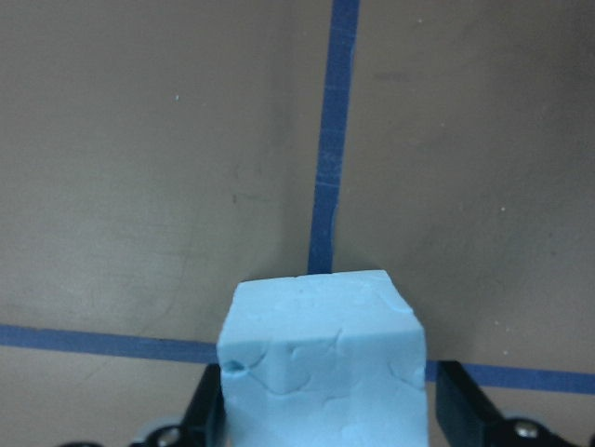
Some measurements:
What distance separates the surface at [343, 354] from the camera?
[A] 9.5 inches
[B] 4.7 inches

B

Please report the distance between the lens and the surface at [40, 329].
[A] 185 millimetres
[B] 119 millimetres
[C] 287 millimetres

A

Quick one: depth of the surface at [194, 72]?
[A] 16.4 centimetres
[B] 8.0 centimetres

A

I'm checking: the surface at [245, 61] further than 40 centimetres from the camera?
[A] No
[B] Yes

A

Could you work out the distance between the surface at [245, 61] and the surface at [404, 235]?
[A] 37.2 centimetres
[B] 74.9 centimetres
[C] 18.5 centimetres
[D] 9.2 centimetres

D

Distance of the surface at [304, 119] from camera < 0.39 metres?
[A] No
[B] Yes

B

